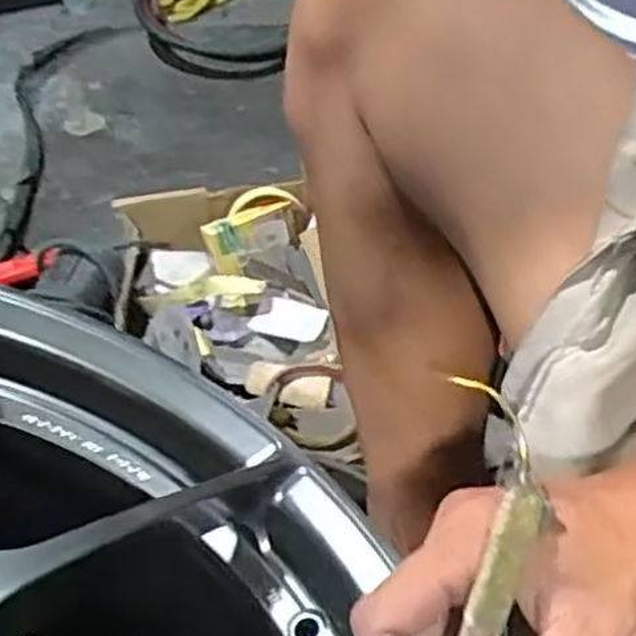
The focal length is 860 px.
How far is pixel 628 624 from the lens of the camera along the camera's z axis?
0.261m

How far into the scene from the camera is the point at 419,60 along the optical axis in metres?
0.385

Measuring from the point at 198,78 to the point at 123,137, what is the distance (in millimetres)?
176

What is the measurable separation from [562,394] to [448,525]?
4.11 inches

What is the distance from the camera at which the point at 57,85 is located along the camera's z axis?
3.814 feet

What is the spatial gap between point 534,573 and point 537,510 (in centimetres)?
2.3

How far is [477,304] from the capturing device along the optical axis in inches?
17.91

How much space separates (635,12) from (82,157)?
0.649m

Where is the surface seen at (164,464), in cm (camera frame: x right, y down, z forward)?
(-7.5, 7.3, 43.4)

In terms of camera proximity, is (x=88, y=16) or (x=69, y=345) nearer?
(x=69, y=345)

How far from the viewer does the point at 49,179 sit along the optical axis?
1.010 meters

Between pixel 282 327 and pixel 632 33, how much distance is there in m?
0.473

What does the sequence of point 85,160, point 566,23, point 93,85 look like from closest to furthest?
1. point 566,23
2. point 85,160
3. point 93,85

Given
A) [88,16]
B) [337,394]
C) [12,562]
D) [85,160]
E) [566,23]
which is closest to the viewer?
[12,562]

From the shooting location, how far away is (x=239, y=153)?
1042 millimetres

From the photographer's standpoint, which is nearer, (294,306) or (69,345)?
(69,345)

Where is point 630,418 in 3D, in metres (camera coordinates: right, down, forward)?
(0.134, 0.043, 0.356)

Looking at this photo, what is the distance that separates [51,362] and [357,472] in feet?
0.869

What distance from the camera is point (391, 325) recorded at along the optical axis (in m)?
0.460

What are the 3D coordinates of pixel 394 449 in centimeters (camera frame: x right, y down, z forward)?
(4.4, 7.6, 48.8)

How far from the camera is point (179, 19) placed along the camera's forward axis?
1345 mm

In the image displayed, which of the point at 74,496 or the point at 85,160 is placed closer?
the point at 74,496

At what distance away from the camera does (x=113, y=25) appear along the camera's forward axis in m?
1.314
